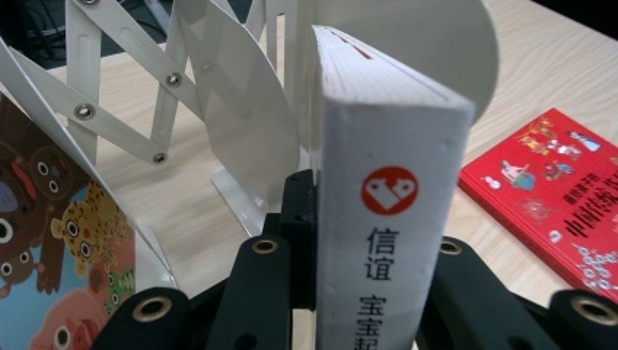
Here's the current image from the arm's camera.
What's the distance to the white expanding book rack at 212,110 from the camera position? Answer in a sentence. Answer: The white expanding book rack at 212,110 sits 200 millimeters from the camera.
What's the distance to the spot at pixel 340,22 from the camera position? Answer in a sentence. Answer: The spot at pixel 340,22 sits 175 millimeters from the camera.
What's the distance to the spot at pixel 32,178 from the camera position? Answer in a sentence. Answer: The spot at pixel 32,178 sits 134 millimeters from the camera.
What's the distance to the spot at pixel 542,187 from the camera position? Answer in a sentence. Answer: The spot at pixel 542,187 sits 272 millimeters from the camera.
What's the distance to the spot at pixel 66,165 from the camera position? Answer in a sentence. Answer: The spot at pixel 66,165 sits 160 millimeters from the camera.
